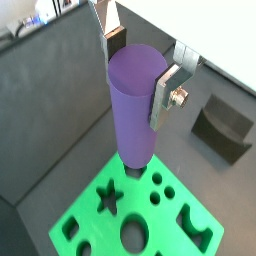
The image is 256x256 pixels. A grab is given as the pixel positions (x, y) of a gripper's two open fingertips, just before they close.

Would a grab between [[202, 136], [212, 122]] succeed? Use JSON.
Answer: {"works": true}

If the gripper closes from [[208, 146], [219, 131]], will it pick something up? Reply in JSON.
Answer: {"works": true}

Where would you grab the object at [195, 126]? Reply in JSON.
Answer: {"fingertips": [[232, 135], [244, 167]]}

